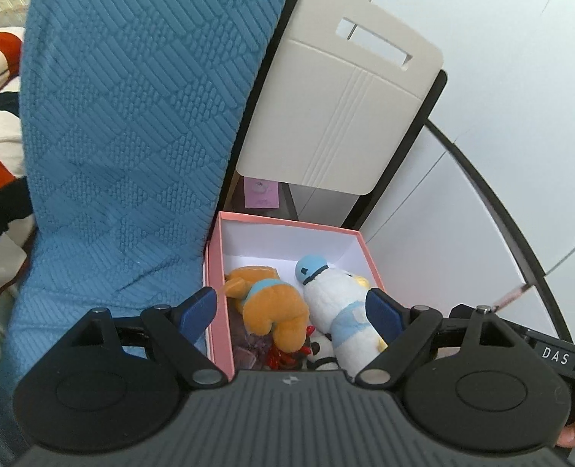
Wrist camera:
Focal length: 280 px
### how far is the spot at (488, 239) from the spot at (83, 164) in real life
0.676 m

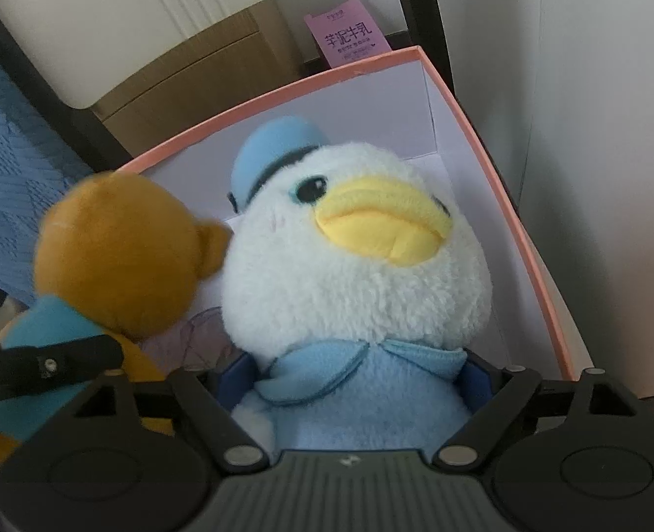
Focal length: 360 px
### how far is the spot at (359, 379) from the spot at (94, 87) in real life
0.303 m

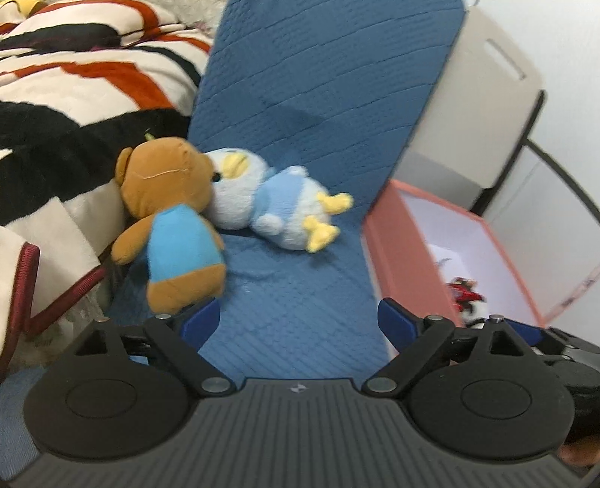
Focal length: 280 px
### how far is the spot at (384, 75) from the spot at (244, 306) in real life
0.393 m

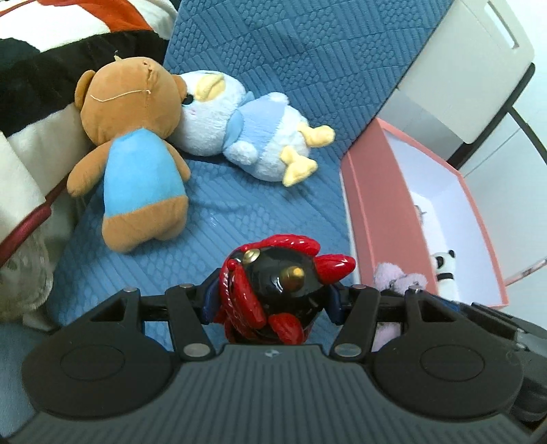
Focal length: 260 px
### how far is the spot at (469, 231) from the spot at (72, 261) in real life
0.680 m

